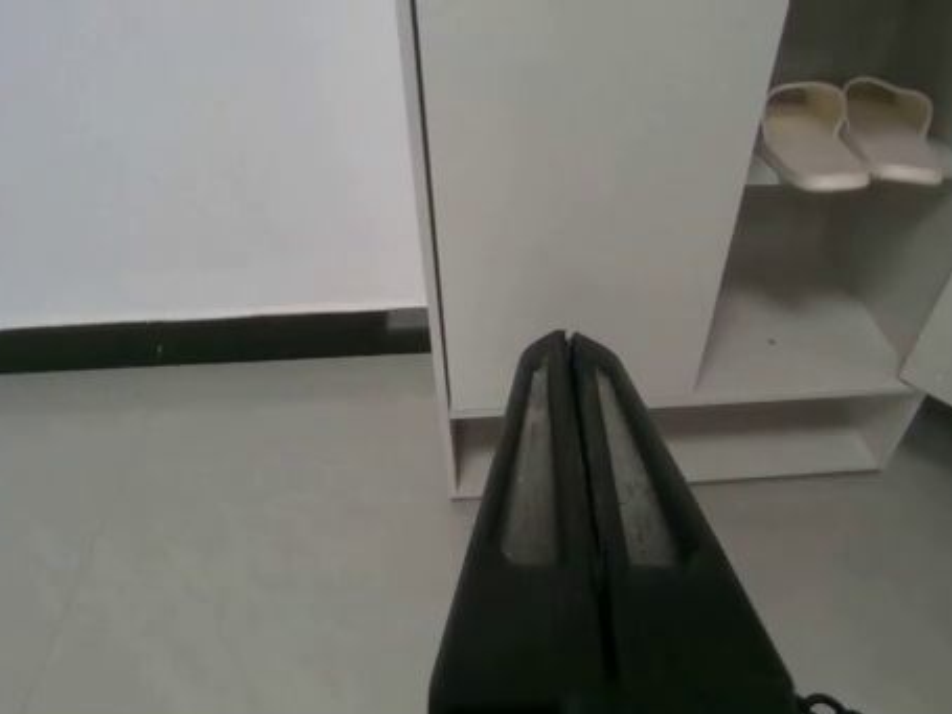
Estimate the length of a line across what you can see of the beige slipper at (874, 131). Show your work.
Physical size ≈ 7.5 cm
Opposite edges: (844, 131), (927, 131)
Apparent size = 927 - 844 = 83 px
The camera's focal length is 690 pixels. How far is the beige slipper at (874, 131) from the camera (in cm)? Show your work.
Distance = focal length × physical size / apparent size = 690 × 7.5 / 83 = 62.3 cm
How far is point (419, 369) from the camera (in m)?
0.890
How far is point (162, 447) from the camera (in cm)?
81.1
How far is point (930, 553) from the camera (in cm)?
71.7
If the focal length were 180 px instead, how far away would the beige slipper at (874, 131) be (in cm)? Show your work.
Distance = focal length × physical size / apparent size = 180 × 7.5 / 83 = 16.3 cm
